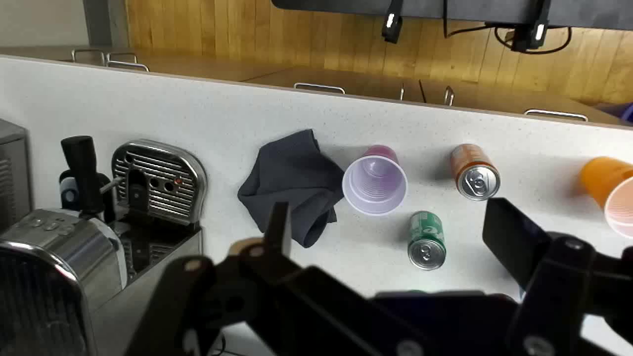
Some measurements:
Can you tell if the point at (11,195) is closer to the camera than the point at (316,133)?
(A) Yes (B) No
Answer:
B
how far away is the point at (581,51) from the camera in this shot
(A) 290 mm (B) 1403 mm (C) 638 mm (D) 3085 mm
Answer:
B
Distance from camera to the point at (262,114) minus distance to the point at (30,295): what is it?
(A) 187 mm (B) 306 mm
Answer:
A
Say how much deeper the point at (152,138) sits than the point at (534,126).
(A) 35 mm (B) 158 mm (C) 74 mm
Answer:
B
